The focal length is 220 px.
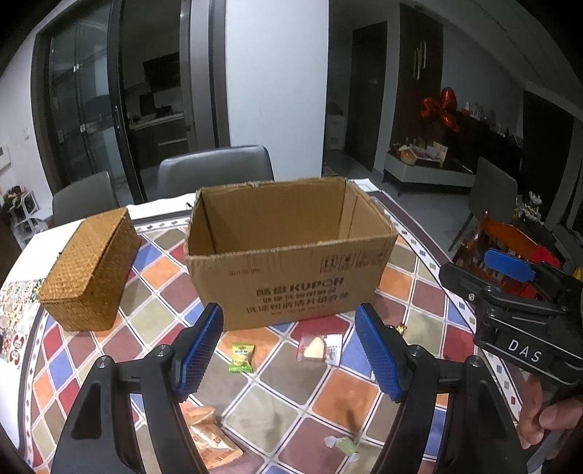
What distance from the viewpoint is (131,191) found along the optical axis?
4.268 ft

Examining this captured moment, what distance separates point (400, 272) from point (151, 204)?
2.252ft

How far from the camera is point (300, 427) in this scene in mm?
197

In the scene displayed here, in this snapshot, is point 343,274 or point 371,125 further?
point 371,125

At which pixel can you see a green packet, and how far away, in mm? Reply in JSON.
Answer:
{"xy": [241, 357], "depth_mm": 254}

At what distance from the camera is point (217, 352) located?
0.889ft

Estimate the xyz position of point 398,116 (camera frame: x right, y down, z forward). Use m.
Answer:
(1.194, -1.423, 1.919)

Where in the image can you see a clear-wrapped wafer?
(316, 348)

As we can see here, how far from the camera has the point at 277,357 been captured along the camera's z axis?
270mm

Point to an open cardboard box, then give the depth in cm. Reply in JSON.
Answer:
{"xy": [288, 262], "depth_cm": 21.9}

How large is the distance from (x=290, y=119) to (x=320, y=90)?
270 mm

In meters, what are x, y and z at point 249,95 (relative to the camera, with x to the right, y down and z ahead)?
(-0.222, -0.862, 1.042)

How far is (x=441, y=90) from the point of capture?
66.10 inches

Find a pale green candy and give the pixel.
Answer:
(342, 445)

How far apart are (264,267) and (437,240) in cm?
192.1

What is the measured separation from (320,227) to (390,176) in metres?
2.360

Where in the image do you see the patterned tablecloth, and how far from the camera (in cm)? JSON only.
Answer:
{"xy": [167, 291], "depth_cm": 34.5}

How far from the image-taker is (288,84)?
3.403 ft

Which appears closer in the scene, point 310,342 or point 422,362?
point 422,362

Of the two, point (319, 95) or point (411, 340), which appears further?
point (319, 95)

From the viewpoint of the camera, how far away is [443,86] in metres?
1.651

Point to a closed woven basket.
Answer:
(89,270)

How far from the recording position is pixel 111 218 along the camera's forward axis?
360 mm
